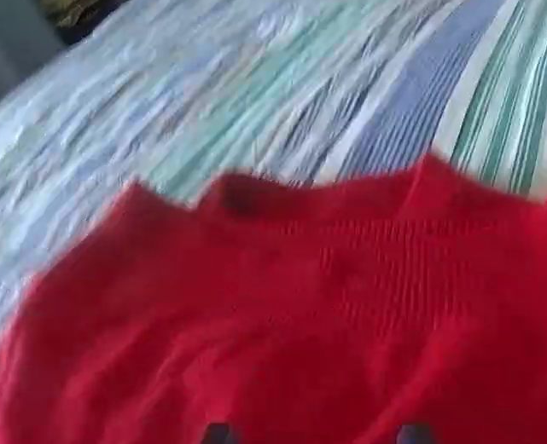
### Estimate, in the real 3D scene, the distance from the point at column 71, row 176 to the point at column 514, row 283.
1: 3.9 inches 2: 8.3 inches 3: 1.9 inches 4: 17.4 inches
4

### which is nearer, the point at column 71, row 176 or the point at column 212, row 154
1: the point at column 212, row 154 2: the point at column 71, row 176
1

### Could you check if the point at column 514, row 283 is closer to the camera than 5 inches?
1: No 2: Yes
1

